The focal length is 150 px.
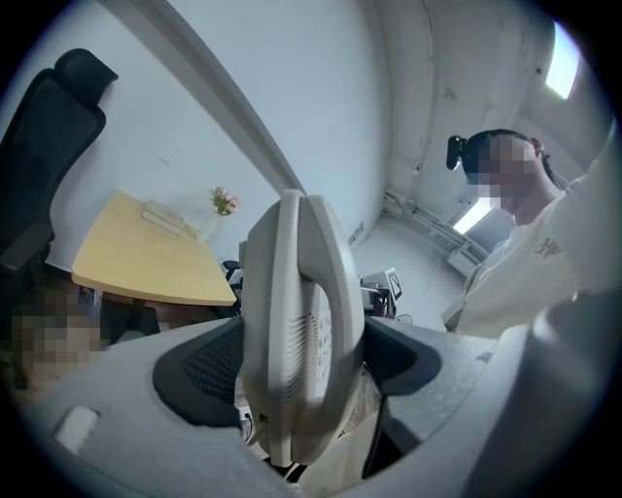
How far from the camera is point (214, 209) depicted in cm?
89.6

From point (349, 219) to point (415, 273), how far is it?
212.6 cm

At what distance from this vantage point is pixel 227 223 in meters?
1.030

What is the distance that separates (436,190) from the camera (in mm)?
1923

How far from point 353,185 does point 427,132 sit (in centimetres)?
115.0

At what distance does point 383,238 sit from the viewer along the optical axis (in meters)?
3.304

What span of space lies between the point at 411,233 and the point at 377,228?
84.2 cm

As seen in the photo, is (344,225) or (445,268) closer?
(344,225)

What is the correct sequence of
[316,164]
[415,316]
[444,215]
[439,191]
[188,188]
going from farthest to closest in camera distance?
[415,316] → [444,215] → [439,191] → [316,164] → [188,188]

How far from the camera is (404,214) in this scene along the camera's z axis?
296.8 cm

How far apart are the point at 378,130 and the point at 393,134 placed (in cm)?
47.4

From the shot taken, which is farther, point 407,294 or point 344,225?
point 407,294

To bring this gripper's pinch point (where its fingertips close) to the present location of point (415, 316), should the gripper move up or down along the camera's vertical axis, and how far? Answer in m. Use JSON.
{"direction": "down", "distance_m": 1.437}

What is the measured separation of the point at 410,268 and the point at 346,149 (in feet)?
9.557

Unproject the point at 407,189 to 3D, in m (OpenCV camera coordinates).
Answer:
(1.780, -1.063, 2.286)

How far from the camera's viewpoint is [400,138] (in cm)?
159.7

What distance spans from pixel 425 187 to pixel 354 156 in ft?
5.502

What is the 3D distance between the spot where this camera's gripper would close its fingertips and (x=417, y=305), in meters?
3.646

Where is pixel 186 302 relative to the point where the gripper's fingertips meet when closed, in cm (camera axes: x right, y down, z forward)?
(-44.7, 14.4, 30.3)

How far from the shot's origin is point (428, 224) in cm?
259.6

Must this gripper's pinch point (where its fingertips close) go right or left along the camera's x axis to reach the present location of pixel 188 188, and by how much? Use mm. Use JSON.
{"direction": "left", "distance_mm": 734}

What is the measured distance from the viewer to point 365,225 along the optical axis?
2954mm

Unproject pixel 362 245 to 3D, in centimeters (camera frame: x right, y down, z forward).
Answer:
(128.4, -4.6, 343.0)

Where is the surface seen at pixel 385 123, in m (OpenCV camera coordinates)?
(0.944, -1.558, 1.390)

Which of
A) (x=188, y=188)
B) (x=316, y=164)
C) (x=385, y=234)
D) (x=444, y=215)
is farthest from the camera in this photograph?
(x=385, y=234)

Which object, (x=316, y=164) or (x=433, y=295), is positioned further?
(x=433, y=295)

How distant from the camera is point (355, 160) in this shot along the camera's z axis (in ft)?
4.720
